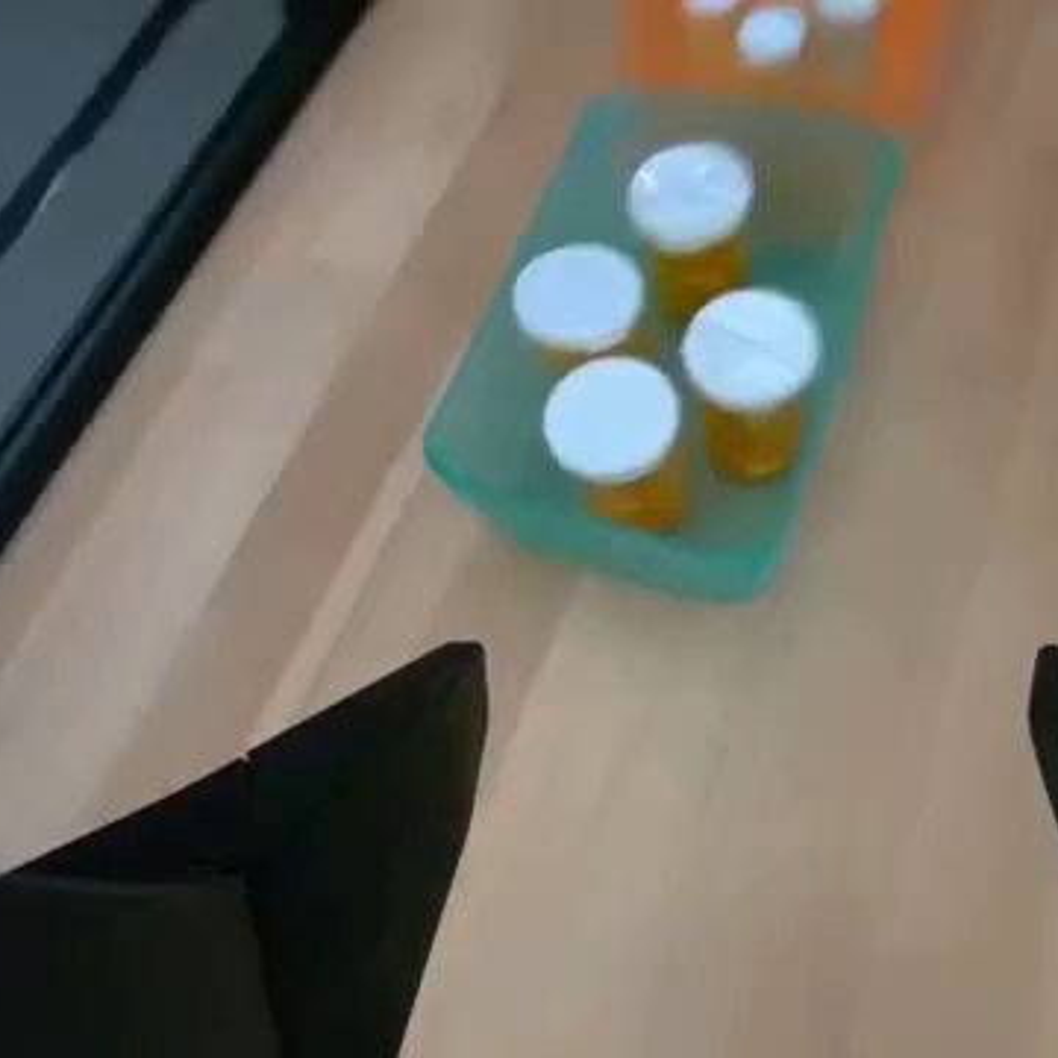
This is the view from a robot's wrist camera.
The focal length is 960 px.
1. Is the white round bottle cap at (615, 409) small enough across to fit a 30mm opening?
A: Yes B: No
B
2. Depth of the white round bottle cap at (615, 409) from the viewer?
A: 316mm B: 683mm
A
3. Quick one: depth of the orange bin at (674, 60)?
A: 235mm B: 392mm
B
